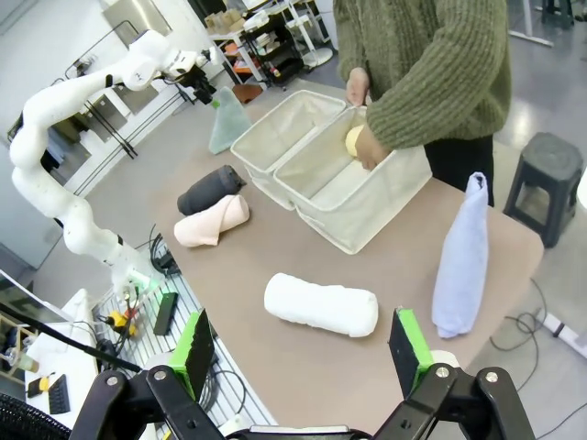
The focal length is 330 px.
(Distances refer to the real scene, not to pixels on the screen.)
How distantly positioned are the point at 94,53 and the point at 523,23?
492.8 centimetres

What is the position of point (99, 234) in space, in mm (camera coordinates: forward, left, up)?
(966, 639, -18)

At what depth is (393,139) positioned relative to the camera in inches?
21.63

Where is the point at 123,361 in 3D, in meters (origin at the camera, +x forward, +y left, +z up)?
(0.781, 0.469, -0.364)

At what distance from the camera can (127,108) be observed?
388.9cm

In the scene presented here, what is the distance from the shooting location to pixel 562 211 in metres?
1.109

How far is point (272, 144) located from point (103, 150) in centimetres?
395.2

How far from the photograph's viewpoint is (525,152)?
3.791 feet

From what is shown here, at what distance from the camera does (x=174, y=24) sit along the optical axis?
12.030 feet

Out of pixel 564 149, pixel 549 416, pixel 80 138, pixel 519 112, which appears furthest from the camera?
pixel 80 138

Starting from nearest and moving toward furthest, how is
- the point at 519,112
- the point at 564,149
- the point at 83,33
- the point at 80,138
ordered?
1. the point at 564,149
2. the point at 519,112
3. the point at 83,33
4. the point at 80,138

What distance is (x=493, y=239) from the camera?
1.866ft

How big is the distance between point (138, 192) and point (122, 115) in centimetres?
145.4

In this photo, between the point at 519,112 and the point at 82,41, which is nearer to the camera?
the point at 519,112

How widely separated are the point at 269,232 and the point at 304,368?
36.0 cm

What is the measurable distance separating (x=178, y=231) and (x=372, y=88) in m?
0.645

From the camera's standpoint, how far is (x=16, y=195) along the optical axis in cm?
323.7

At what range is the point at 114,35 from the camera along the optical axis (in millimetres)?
3303

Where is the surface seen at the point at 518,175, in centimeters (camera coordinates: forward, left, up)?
(121.8, -98.1, 23.3)

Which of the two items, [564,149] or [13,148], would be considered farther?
[564,149]

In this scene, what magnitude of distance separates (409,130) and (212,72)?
4.441 meters

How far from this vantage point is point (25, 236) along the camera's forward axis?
3480 millimetres

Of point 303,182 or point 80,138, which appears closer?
point 303,182
